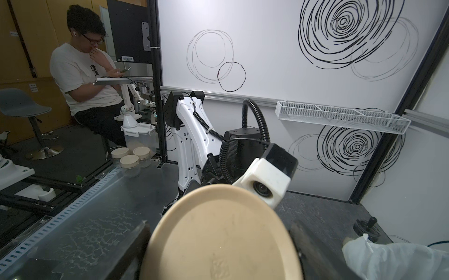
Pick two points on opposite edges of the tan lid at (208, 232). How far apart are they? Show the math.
Physical size ≈ 7.5 cm
Edge pixels: (153, 232), (287, 232)
Size in the image = 287 - 153 = 134 px
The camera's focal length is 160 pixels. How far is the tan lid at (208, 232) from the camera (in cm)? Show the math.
Distance from the camera = focal length × physical size / size in the image = 160 × 7.5 / 134 = 9.0 cm
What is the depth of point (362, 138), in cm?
69.2
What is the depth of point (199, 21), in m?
0.62
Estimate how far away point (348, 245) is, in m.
0.30
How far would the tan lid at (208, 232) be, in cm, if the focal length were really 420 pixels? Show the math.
Distance from the camera = focal length × physical size / size in the image = 420 × 7.5 / 134 = 23.5 cm
